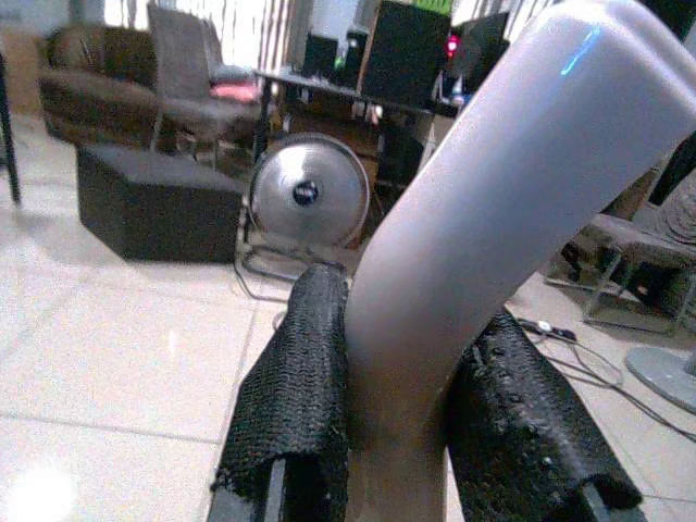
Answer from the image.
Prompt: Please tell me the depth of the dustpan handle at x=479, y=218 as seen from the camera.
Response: Around 6 cm.

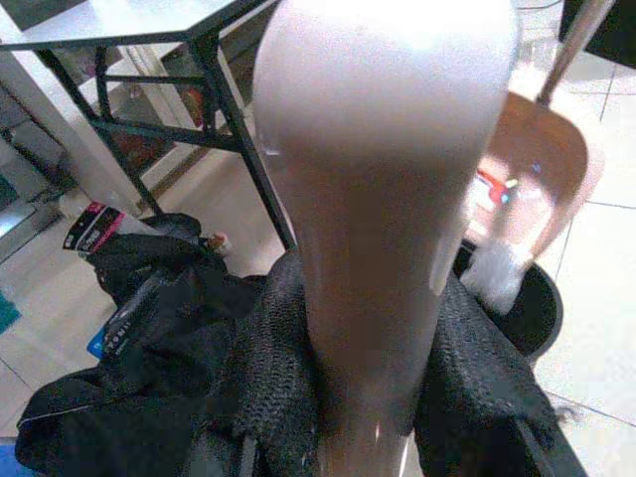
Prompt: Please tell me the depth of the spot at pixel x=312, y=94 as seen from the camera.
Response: Around 6 cm.

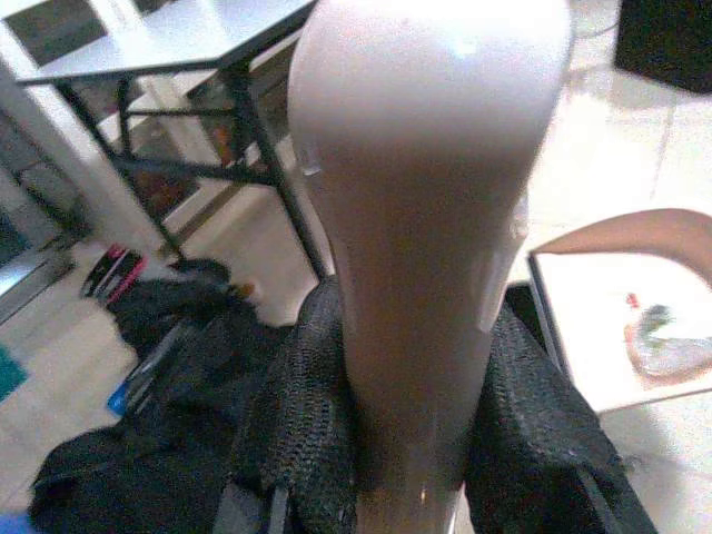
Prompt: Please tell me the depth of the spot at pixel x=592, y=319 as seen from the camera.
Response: Around 59 cm.

